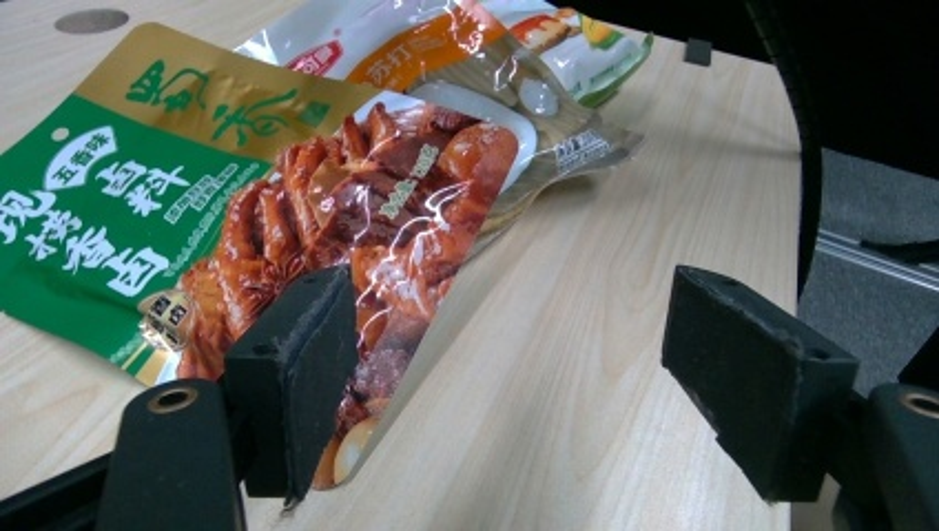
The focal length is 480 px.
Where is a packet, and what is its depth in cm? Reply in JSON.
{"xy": [220, 173], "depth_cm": 21.5}
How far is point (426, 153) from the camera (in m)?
0.212
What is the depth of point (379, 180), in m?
0.205
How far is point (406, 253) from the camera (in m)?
0.192
